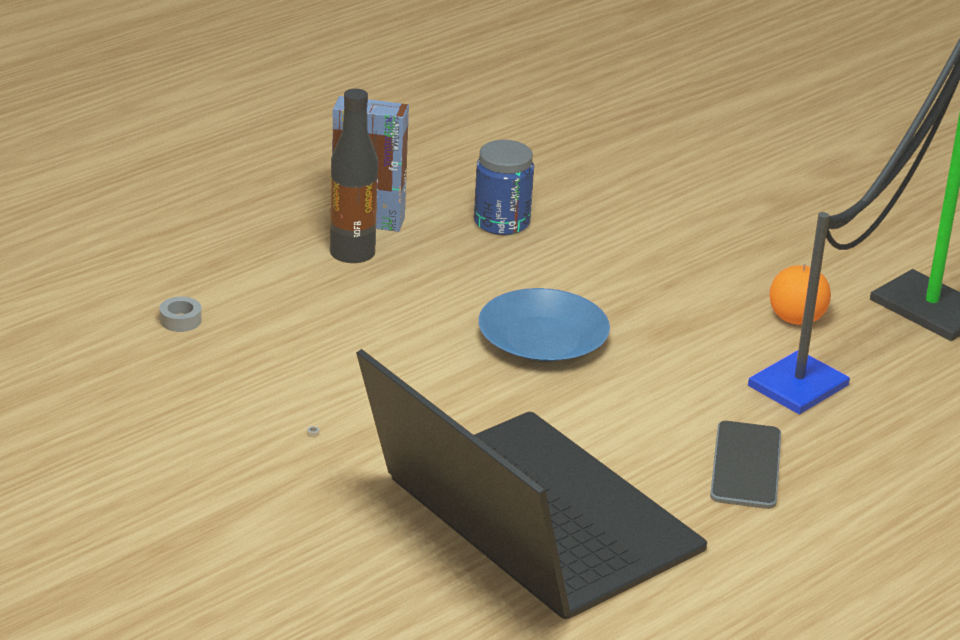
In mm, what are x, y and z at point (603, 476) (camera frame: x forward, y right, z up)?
(2617, 140, -177)

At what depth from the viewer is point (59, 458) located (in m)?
2.617

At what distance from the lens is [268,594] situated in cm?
243.4

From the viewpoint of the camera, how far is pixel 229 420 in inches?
106.08

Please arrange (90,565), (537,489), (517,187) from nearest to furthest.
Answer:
(537,489) → (90,565) → (517,187)

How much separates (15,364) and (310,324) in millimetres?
364

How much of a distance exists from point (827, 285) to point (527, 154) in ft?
1.429

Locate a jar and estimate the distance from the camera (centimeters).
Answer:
[504,187], 303.4 centimeters

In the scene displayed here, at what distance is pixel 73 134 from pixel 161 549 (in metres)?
0.950

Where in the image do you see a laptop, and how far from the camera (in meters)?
(514,509), 2.363 meters

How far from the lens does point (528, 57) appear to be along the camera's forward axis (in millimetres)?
3531

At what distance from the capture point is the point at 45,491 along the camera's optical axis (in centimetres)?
256.4

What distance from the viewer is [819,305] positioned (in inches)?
113.87

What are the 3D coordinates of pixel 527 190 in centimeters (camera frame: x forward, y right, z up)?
(305.3, 6.3, 17.1)

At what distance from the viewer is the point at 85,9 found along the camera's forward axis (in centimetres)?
359.8

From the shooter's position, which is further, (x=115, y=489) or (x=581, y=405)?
(x=581, y=405)

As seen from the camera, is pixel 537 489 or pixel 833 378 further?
pixel 833 378

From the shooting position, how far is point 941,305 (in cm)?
295.6

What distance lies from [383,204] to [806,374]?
619 mm
